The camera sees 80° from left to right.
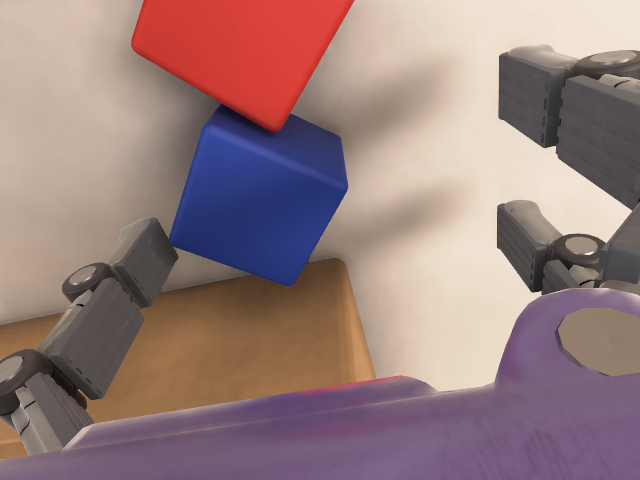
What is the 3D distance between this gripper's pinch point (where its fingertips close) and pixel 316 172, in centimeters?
2.4

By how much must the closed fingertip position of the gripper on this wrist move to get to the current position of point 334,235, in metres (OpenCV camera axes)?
(0.006, 0.012, 0.049)

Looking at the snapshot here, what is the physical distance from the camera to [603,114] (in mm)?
77

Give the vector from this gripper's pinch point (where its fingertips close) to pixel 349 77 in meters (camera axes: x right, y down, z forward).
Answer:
(0.011, -0.051, 0.007)

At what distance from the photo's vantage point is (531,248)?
0.125m

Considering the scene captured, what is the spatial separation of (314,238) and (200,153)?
4.7 centimetres

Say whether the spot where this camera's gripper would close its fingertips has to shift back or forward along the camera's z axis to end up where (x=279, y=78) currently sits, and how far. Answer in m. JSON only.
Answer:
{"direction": "back", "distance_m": 0.030}

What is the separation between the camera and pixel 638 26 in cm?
14.4

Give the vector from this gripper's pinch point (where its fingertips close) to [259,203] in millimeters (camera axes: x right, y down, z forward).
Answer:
(-22, 2, -18)

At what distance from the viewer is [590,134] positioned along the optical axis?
3.22 inches

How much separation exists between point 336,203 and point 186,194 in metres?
0.050

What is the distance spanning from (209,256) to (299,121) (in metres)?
0.064

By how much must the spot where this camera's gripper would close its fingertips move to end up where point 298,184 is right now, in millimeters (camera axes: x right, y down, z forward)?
(-8, -4, -22)

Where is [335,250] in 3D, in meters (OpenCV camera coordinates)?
(0.008, 0.005, 0.201)

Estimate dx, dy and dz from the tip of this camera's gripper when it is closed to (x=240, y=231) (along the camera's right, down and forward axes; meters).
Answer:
(-0.029, 0.011, -0.012)

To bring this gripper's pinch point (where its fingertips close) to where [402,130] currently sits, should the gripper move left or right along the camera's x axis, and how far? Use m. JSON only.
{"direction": "right", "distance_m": 0.034}

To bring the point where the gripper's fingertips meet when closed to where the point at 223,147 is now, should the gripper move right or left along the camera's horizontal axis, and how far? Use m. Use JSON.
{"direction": "left", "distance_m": 0.031}

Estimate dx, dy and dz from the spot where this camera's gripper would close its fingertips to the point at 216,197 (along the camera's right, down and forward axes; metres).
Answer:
(-0.036, 0.000, -0.019)

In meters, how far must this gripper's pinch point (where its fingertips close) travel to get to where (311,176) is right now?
0.024

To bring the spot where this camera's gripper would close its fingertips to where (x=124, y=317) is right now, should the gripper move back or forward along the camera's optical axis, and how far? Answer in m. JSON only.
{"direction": "back", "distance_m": 0.027}
